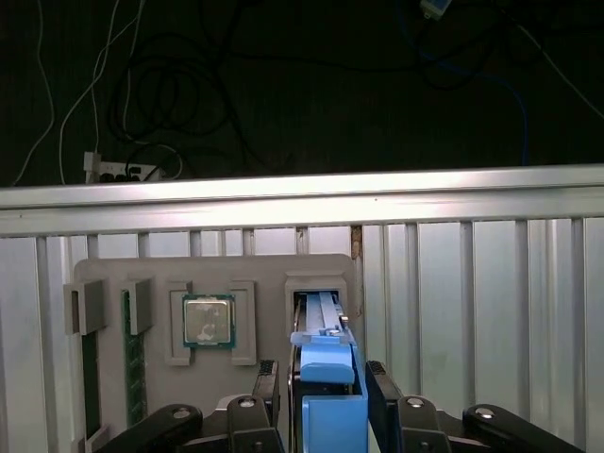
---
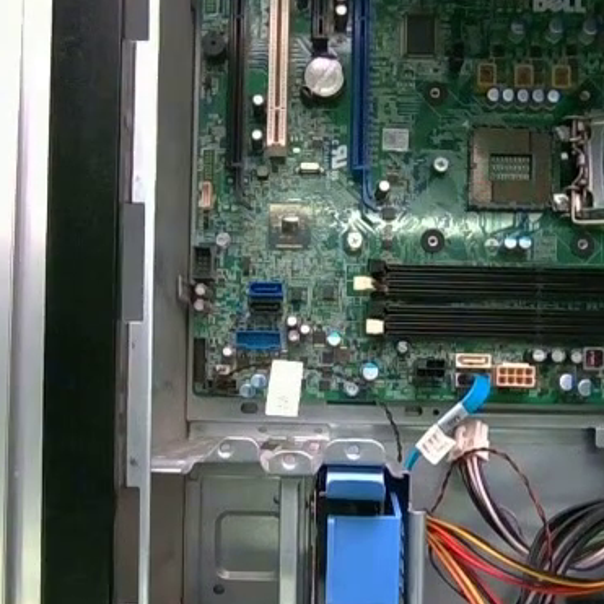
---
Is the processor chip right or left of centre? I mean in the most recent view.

right

